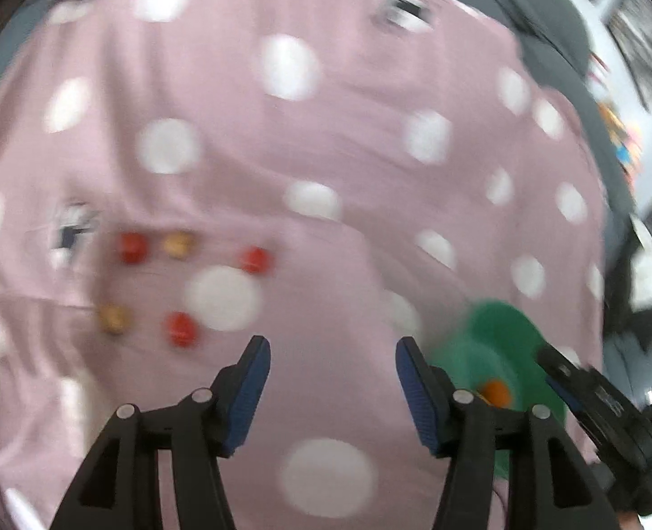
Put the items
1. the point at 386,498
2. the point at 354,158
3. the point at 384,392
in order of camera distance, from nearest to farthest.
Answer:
the point at 386,498, the point at 384,392, the point at 354,158

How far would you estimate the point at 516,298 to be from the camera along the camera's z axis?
0.398 metres

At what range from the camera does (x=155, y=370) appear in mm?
184

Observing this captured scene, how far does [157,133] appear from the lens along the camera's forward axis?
244 mm

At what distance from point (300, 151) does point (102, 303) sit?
10.69 inches

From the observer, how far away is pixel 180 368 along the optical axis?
19.5 cm

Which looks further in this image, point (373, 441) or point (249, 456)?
point (373, 441)

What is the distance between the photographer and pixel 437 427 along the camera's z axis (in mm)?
64

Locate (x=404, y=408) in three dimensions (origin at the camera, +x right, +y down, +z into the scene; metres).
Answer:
(0.070, 0.129, 0.218)

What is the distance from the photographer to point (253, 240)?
28.8 centimetres

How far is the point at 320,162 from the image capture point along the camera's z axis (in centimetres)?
32.9

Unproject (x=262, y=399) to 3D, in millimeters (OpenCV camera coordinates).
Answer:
(-53, 110, 204)

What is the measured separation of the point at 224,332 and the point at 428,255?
0.293 metres

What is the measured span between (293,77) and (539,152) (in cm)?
44.8

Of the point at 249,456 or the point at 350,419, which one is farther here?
the point at 350,419

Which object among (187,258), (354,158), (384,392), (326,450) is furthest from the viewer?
(354,158)

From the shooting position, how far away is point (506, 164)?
0.392m

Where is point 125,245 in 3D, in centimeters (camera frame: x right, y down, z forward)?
(-19.6, -2.0, 21.8)

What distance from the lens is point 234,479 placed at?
0.151 m

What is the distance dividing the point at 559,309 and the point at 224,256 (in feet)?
1.803

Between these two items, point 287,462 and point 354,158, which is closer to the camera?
point 287,462

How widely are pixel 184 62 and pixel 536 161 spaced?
1.884 feet

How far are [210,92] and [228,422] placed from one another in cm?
31.7
